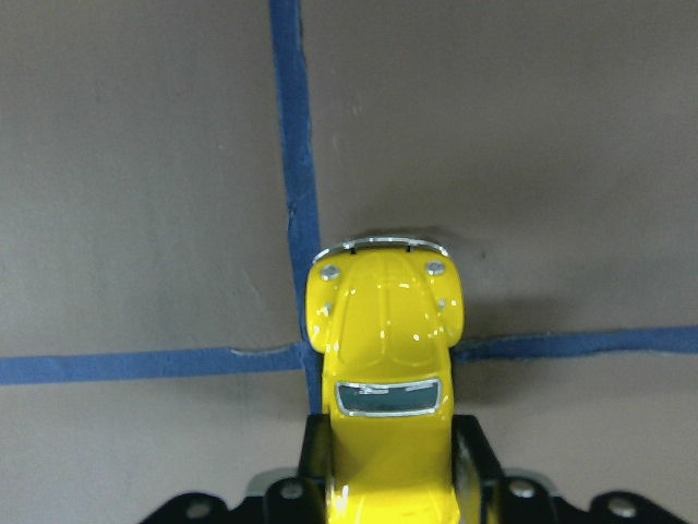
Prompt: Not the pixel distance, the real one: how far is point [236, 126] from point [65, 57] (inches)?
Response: roughly 2.2 in

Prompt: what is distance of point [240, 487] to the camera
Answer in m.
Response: roughly 0.184 m

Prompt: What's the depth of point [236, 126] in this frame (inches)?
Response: roughly 6.3 in

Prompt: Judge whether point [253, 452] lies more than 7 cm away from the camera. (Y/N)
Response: Y

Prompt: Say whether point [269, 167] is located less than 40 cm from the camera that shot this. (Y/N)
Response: Y

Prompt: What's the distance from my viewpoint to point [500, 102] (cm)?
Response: roughly 15.6 cm

